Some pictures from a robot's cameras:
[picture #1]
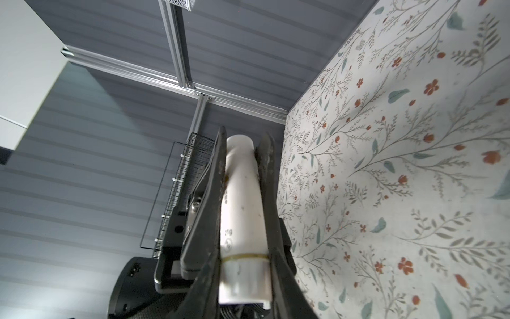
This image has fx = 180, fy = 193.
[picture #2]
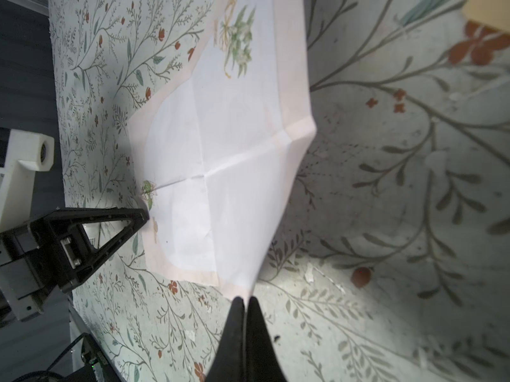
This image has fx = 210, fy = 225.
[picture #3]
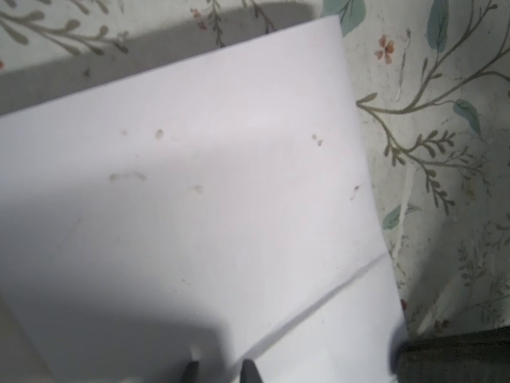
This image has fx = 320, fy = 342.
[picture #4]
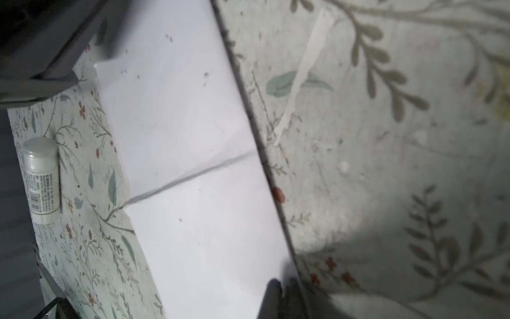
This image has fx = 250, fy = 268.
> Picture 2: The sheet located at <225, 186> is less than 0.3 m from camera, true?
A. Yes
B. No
A.
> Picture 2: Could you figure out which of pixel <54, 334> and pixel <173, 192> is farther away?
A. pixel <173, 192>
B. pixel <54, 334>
B.
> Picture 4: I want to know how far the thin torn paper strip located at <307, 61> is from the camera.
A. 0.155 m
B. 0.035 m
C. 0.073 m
C.
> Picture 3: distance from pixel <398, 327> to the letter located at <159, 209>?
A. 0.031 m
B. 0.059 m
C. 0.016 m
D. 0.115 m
D.
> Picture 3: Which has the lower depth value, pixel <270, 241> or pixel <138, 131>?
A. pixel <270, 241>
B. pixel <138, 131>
B.
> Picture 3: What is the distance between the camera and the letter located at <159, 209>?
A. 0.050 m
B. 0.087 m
B.
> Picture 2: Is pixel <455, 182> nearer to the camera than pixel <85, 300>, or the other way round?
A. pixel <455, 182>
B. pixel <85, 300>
A.
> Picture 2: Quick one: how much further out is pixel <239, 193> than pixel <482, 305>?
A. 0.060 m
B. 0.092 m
A.
